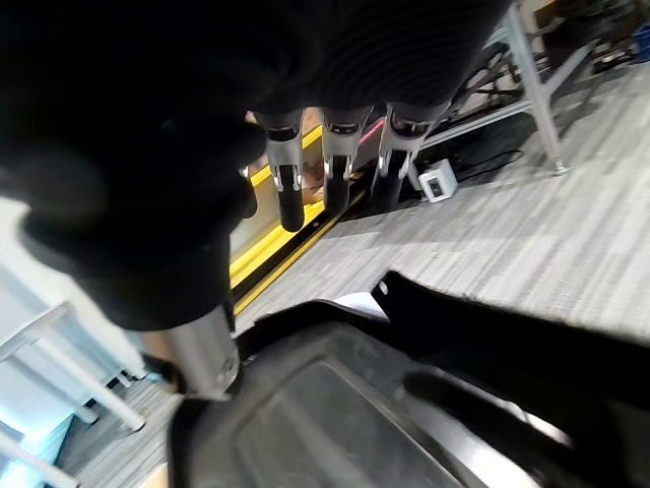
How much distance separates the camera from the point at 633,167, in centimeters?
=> 78.8
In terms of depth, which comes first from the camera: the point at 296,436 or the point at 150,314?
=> point at 150,314
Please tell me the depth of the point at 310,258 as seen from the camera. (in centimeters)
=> 177.2
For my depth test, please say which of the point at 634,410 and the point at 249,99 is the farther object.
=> point at 634,410
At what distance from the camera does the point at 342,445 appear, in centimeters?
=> 20.1
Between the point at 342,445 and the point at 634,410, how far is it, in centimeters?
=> 15.5
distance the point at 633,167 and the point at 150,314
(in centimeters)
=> 116.0
